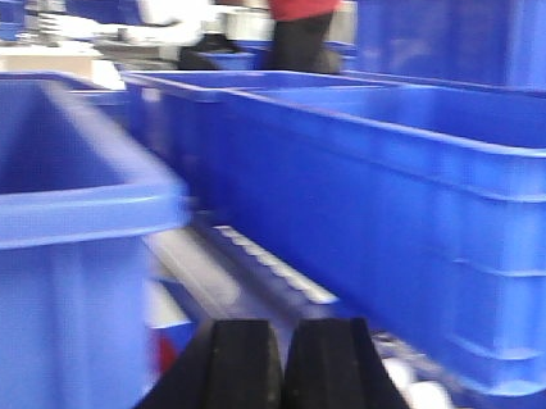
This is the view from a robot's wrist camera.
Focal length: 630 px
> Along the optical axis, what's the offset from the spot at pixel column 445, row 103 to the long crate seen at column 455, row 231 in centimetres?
-42.1 cm
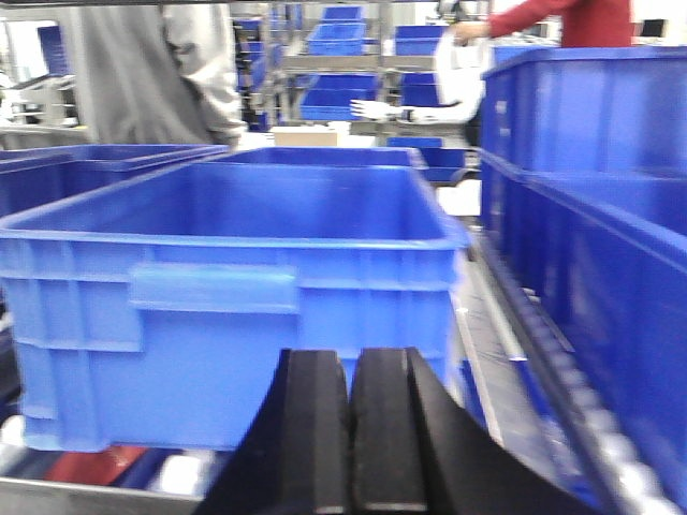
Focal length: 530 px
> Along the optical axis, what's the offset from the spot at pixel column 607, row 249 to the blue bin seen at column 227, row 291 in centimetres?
-12.4 cm
